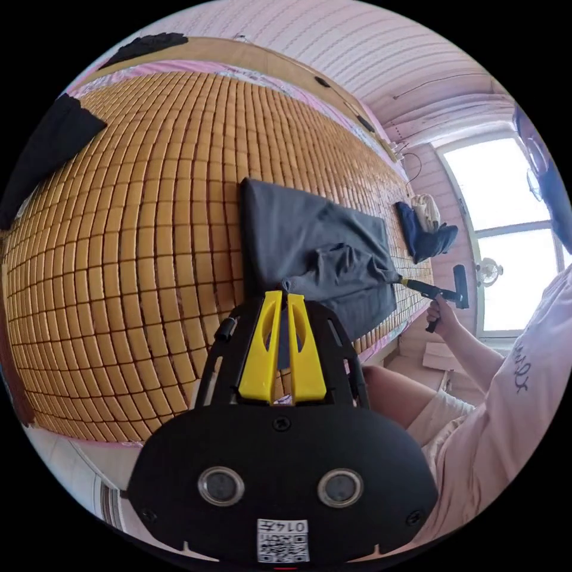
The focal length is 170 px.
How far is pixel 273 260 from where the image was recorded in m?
0.260

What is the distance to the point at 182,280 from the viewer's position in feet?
0.644

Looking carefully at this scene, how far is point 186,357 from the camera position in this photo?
0.623 ft

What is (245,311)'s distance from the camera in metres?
0.099

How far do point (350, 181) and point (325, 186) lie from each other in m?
0.149

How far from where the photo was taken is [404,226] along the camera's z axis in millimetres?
649

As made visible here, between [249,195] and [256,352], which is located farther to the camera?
[249,195]

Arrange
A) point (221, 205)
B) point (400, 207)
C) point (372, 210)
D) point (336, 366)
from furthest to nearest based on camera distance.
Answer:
point (400, 207) > point (372, 210) > point (221, 205) > point (336, 366)

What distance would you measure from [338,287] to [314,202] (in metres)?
0.184

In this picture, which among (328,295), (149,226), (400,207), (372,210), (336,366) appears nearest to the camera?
(336,366)

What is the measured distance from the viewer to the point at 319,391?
0.199 feet

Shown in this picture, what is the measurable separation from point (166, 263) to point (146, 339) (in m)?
0.102

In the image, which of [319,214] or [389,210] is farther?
[389,210]

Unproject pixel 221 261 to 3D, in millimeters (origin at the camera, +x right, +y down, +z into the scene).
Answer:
(-97, -43, 228)

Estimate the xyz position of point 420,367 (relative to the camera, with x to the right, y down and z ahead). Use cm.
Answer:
(143.5, 83.4, 138.3)

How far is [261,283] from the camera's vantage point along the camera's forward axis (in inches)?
9.54

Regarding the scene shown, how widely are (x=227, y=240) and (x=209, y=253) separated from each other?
0.035 metres

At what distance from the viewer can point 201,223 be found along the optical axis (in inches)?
8.42

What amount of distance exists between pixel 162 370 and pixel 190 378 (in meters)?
0.039

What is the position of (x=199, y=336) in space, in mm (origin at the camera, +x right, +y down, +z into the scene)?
(-120, 61, 204)

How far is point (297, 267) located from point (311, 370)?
0.235m

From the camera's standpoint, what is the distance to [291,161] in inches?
12.83

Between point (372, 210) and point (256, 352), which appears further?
point (372, 210)
